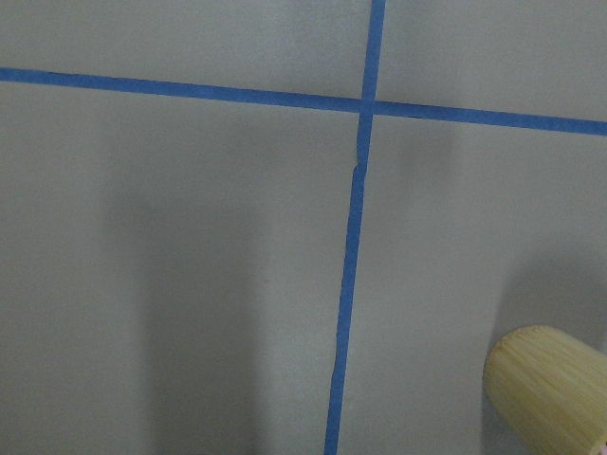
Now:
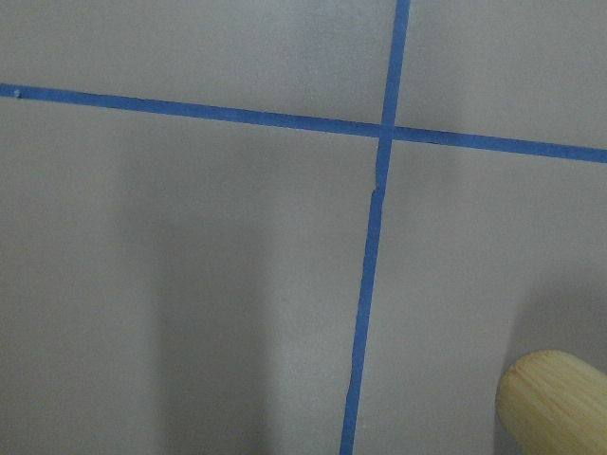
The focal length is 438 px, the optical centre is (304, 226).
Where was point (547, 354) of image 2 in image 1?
[534, 329]
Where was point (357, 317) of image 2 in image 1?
[341, 296]
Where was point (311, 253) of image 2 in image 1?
[293, 233]
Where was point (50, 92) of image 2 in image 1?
[20, 73]
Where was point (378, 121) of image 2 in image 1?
[358, 96]
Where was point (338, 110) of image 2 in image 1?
[317, 85]
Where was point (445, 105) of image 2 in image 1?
[426, 78]
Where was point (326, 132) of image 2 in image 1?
[306, 108]
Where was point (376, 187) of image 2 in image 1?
[357, 164]
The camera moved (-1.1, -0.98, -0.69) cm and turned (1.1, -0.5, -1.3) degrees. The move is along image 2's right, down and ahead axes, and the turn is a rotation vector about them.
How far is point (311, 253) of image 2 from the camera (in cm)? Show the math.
Match in image 1: (293, 233)
Lens distortion: small
Without the rotation = (293, 233) rotated by (-1.1, 0.5, 1.3) degrees = (297, 241)
Disparity in x = 297 - 311 = -14 px
Pixels from centre = 297 - 304 = -7 px
Depth = (focal length × move right - pixels from centre × move ahead) / disparity = (438 × (-1.1) - (-7) × (-0.69)) / (-14) = (-481.8 - 4.83) / (-14) = -486.63 / (-14) = 34.8 cm
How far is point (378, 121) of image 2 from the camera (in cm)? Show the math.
Match in image 1: (358, 96)
Lens distortion: small
Without the rotation = (358, 96) rotated by (-1.1, 0.5, 1.3) degrees = (364, 106)
Disparity in y = 106 - 121 = -15 px
Pixels from centre = 106 - 226 = -120 px
Depth = (focal length × move down - pixels from centre × move ahead) / disparity = (438 × (-0.98) - (-120) × (-0.69)) / (-15) = (-429.24 - 82.8) / (-15) = -512.04 / (-15) = 34.1 cm
